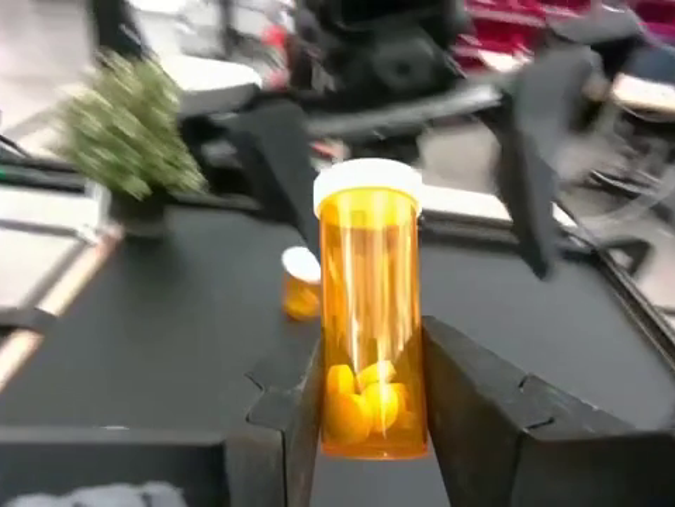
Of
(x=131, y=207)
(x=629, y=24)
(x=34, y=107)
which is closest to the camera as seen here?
(x=629, y=24)

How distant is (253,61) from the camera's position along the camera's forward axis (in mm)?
2783

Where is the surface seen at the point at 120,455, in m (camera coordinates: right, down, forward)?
(-0.017, 0.016, 0.034)

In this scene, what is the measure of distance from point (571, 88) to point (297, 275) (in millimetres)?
354

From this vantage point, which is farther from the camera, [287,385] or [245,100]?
[245,100]

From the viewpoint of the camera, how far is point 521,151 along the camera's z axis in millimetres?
166

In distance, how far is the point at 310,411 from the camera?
0.078 metres

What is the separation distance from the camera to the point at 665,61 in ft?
9.702

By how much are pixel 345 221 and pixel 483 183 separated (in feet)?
9.801

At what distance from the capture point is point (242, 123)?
0.554 ft

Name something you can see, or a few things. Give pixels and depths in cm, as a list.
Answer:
- held bottle (366,310): 9.7 cm

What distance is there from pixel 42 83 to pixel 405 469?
11.576 feet

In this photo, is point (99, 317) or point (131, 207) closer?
point (99, 317)

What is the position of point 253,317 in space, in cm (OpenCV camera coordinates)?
(-9.4, 7.2, 50.8)

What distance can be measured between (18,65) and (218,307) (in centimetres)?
371.0

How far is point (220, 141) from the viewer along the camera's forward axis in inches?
7.61

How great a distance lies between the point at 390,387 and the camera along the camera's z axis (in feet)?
0.305

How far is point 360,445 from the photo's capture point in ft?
0.298
